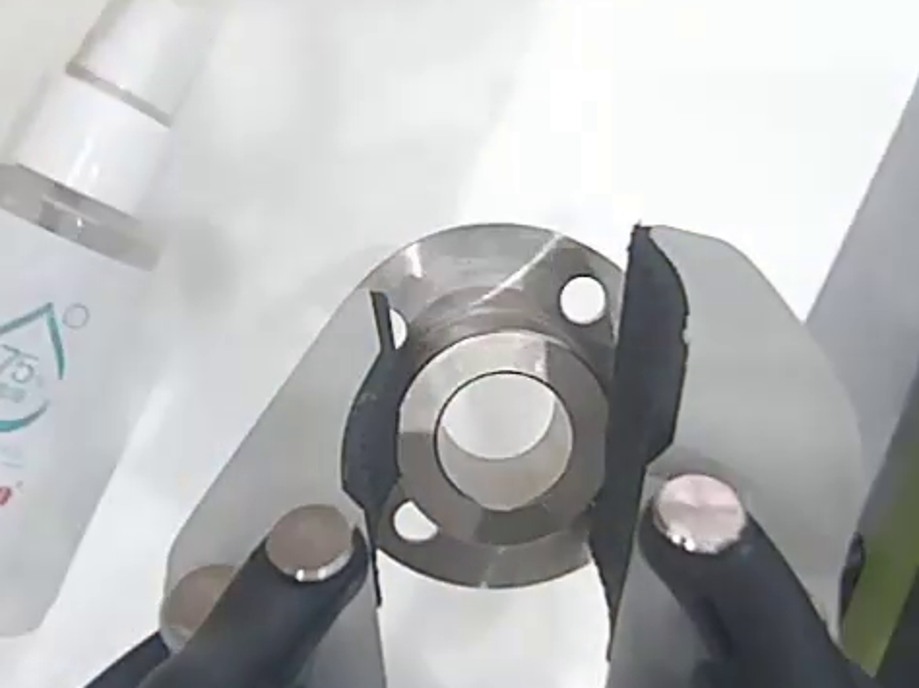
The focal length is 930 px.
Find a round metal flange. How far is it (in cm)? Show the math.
Pixel: (485, 303)
Edges: (464, 584), (500, 225)
Apparent size = √((500 − 464)² + (584 − 225)²) = 361 px
Actual size ≈ 4.8 cm
Distance from the camera = focal length × actual size / apparent size = 930 × 4.8 / 361 = 12.4 cm
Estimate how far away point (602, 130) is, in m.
0.201
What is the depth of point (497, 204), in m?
0.201
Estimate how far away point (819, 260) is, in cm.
20.1
